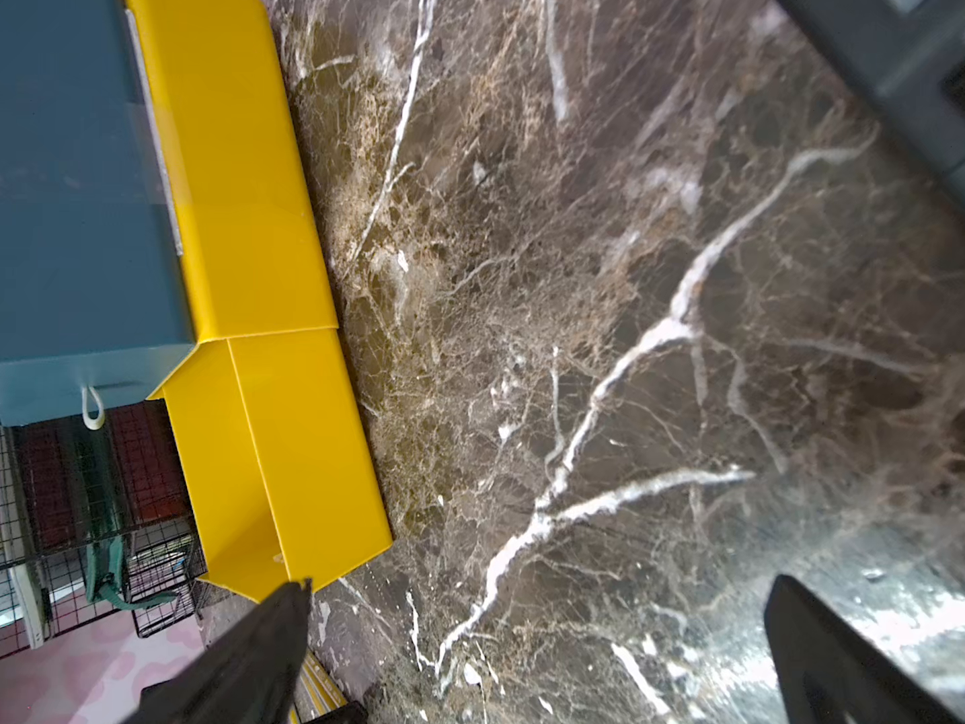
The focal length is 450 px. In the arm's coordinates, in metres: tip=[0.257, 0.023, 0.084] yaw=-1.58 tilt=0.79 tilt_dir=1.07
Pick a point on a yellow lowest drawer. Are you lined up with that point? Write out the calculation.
Yellow lowest drawer: pixel (274, 454)
Where the gripper would land, going straight down: (681, 491)
Error right in the picture ≈ -0.195 m
Error up in the picture ≈ -0.018 m (measured in the arm's xy plane; from this camera angle, the point appears above the landing spot)
Picture right, in the arm's axes = (cos(yaw), sin(yaw)) = (cos(-1.58), sin(-1.58)) = (-0.009, -1.000)
Picture up, in the arm's axes = (-sin(yaw), cos(yaw)) = (1.000, -0.009)
Move = error right × picture right + error up × picture up = -0.195 × (-0.009, -1.000) + (-0.018) × (1.000, -0.009) = (-0.016, 0.195) m
New position = tip + move = (0.257, 0.023) + (-0.016, 0.195) = (0.241, 0.218) m
Distance to move = √((-0.016)² + 0.195²) = 0.196 m
Lined up (within 0.02 m)? 0.196 ≥ 0.02, so no
